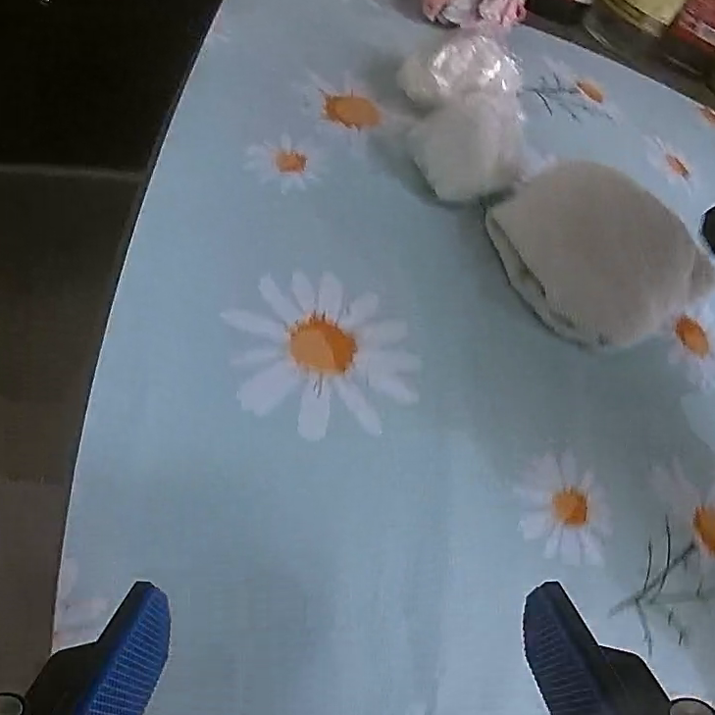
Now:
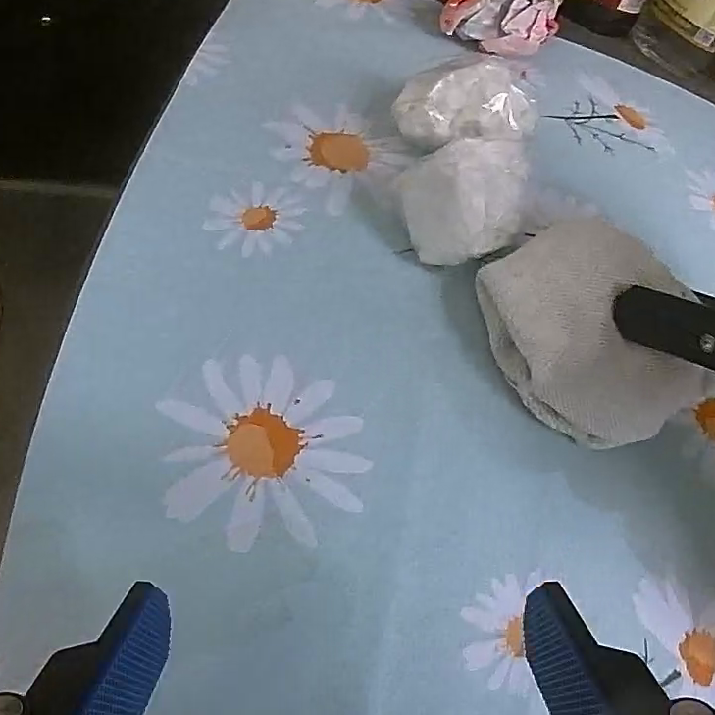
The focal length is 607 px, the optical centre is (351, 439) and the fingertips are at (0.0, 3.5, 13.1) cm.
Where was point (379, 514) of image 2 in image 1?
[432, 405]
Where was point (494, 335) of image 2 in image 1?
[509, 263]
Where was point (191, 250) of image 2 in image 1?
[234, 187]
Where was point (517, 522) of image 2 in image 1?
[547, 414]
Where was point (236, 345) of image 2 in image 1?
[287, 264]
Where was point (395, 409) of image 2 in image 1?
[433, 319]
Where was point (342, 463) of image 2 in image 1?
[395, 362]
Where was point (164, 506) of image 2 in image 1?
[239, 401]
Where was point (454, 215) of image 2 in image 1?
[473, 155]
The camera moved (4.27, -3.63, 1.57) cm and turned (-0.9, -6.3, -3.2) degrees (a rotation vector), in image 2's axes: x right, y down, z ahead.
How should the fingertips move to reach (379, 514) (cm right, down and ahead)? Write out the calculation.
In image 1: (432, 405)
Lens distortion: small
Without the rotation = (432, 405) rotated by (0.9, 6.3, 3.2) degrees = (503, 401)
Shift in x = 503 - 379 = 124 px
Pixels from centre = 503 - 351 = 152 px
Depth = (focal length × move right - pixels from centre × move ahead) / shift = (607 × 4.27 - 152 × 1.57) / 124 = (2591.89 - 238.64) / 124 = 2353.25 / 124 = 19.0 cm
Right of the camera = (x - centre x) × depth / focal length = (379 - 351) × 19.0 / 607 = 0.9 cm
Down from the camera = (y - centre y) × depth / focal length = (514 - 439) × 19.0 / 607 = 2.3 cm
Offset = (right, down, depth) - fingertips = (0.9, 2.3, 19.0) - (0.0, 3.5, 13.1) = (0.9, -1.2, 5.9) cm
Would the fingertips close on that exact spot? no
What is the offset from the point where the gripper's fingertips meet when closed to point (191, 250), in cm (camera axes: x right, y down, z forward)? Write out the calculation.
In image 1: (234, 187)
Lens distortion: large, but it mostly cancels out here
Without the rotation = (234, 187) rotated by (0.9, 6.3, 3.2) degrees = (316, 175)
Shift in x = 316 - 191 = 125 px
Pixels from centre = 316 - 351 = -35 px
Depth = (focal length × move right - pixels from centre × move ahead) / shift = (607 × 4.27 - (-35) × 1.57) / 125 = (2591.89 - (-54.95)) / 125 = 2646.84 / 125 = 21.2 cm
Right of the camera ≈ -5.9 cm
Down from the camera ≈ -7.0 cm
Offset = (right, down, depth) - fingertips = (-5.9, -7.0, 21.2) - (0.0, 3.5, 13.1) = (-5.9, -10.5, 8.1) cm
Would the fingertips close on that exact spot? no
